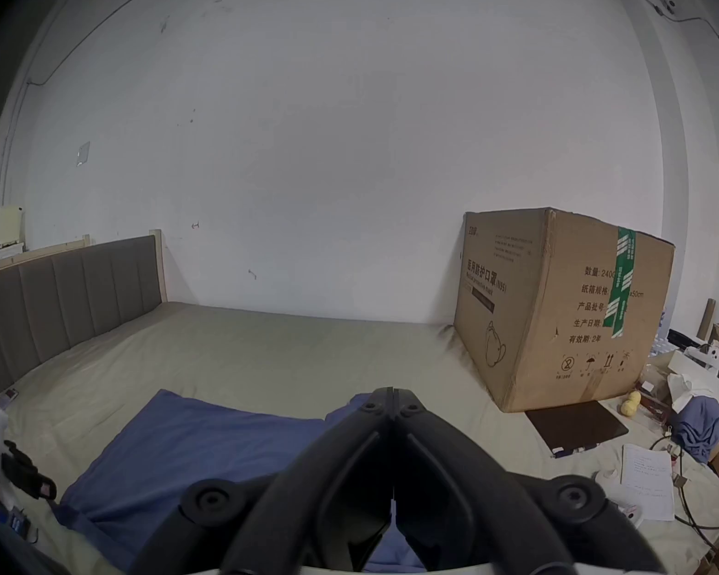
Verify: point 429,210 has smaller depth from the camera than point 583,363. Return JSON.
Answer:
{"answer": false}
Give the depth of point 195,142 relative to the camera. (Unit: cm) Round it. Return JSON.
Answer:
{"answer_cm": 101}
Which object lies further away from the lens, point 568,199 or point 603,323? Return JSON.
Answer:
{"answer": "point 568,199"}
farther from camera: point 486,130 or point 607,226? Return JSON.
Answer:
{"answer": "point 486,130"}
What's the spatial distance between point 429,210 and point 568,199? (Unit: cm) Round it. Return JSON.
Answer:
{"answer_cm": 70}
